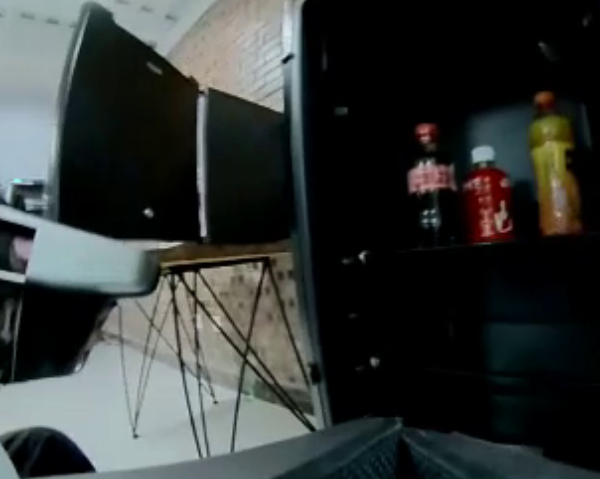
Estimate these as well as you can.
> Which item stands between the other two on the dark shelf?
A red bottle with a white cap stands between the other two.
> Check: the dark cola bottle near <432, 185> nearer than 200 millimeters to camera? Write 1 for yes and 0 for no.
0
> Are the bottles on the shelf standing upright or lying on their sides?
The bottles are standing upright.
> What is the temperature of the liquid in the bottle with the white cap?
The photo cannot show that.
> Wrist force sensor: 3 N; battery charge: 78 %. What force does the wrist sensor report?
The wrist force sensor reports 3 N.
